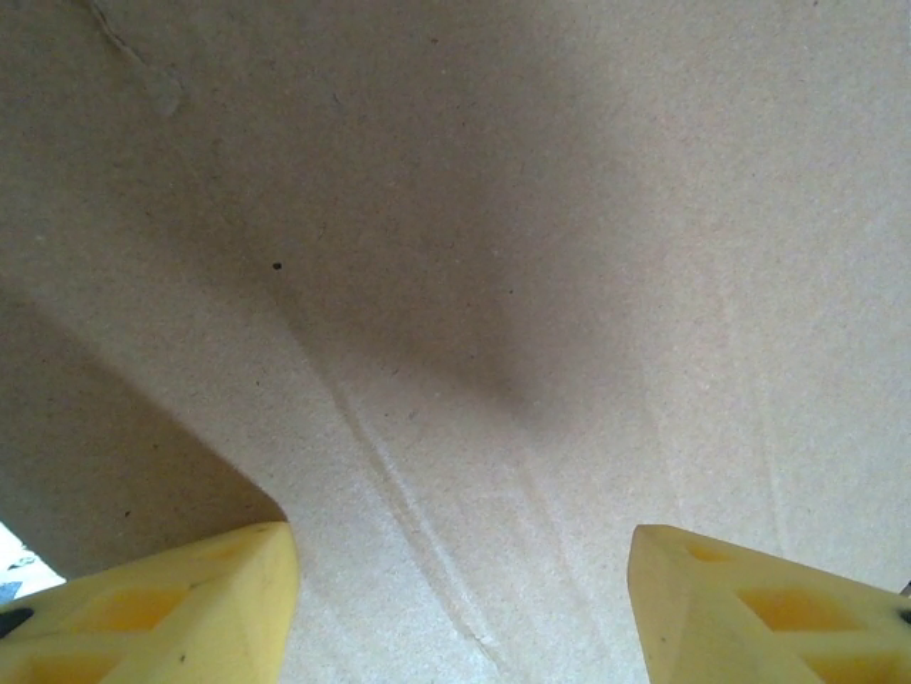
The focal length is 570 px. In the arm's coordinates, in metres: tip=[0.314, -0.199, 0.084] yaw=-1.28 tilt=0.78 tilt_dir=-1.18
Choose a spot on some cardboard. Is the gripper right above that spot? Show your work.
Cardboard: at (478, 288)
Spot straight below the gripper: (412, 515)
Error right in the image ≈ 0.012 m
Error up in the image ≈ 0.041 m
Image right, in the arm's axes = (cos(yaw), sin(yaw)) = (cos(-1.28), sin(-1.28)) = (0.287, -0.958)
Image up, in the arm's axes = (-sin(yaw), cos(yaw)) = (0.958, 0.287)
Move = error right × image right + error up × image up = 0.012 × (0.287, -0.958) + 0.041 × (0.958, 0.287) = (0.043, 0.000) m
Target = tip + move = (0.314, -0.199) + (0.043, 0.000) = (0.357, -0.199) m
Distance to move = √(0.043² + 0.000²) = 0.043 m
Lined up (within 0.02 m)? 0.043 ≥ 0.02, so no
